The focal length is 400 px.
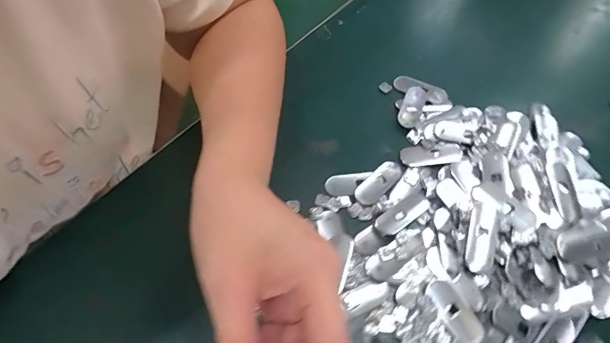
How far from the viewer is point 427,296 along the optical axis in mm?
281

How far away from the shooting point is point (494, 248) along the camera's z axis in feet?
0.968

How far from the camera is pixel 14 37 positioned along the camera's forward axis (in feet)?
0.667

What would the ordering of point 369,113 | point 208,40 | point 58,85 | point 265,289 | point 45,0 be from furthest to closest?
point 369,113
point 208,40
point 58,85
point 45,0
point 265,289

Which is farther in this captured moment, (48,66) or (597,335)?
(597,335)

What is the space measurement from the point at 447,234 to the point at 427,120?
4.29 inches

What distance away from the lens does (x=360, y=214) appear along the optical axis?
1.040 feet

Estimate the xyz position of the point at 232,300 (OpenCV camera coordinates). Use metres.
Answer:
(-0.034, 0.060, 0.187)

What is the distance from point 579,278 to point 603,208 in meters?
0.059

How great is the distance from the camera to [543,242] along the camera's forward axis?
287 millimetres

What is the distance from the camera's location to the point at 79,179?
272 mm

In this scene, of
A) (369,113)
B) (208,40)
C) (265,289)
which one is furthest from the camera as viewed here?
(369,113)

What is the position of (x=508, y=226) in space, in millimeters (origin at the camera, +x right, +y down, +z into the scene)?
(149, 40, 297)

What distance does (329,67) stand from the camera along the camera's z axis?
403 millimetres

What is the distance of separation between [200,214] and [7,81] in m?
0.122

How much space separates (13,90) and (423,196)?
28.0 centimetres

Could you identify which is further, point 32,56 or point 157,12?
point 157,12

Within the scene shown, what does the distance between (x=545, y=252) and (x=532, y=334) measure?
56 mm

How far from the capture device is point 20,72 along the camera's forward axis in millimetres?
213

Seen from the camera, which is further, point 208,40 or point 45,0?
point 208,40

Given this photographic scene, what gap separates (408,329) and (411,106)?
0.189 m

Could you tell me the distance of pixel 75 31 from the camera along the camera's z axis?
9.08 inches

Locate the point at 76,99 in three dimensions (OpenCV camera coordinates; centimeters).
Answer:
(-13.8, -4.4, 24.4)
